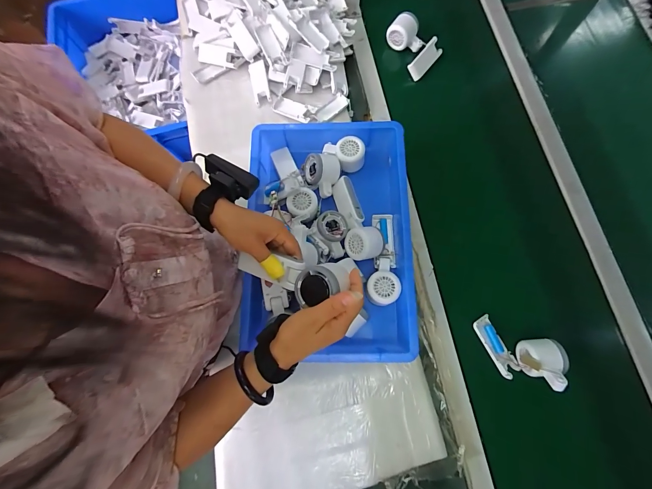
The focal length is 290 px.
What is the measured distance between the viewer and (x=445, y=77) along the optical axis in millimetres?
742

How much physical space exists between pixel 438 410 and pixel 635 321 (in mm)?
402

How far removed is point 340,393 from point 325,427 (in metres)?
0.058

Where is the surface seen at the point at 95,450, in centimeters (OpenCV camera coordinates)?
(-16.0, 14.3, 20.3)

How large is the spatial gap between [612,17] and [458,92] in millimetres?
406

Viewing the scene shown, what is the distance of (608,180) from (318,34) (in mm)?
693

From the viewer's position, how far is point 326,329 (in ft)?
1.075

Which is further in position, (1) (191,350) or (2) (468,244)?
(2) (468,244)

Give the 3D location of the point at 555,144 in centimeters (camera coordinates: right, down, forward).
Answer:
(49.9, -21.7, 63.6)

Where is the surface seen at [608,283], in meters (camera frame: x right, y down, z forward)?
(0.538, 0.075, 0.558)

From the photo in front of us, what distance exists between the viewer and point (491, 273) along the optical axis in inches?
30.28

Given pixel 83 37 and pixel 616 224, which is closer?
pixel 616 224

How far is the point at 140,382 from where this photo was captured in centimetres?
24.4

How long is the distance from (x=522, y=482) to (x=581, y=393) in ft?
0.736

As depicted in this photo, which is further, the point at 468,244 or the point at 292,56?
the point at 468,244

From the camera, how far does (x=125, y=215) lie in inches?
10.64

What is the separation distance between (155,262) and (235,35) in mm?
611

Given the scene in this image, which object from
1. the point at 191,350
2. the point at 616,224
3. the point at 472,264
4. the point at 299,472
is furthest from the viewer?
the point at 472,264

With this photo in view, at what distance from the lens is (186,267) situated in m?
0.320

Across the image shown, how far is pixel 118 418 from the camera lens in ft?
0.722

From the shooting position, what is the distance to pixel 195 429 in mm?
350

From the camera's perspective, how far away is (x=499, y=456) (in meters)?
0.555

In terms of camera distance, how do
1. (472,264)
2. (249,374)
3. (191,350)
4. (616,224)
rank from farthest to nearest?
(472,264)
(616,224)
(249,374)
(191,350)
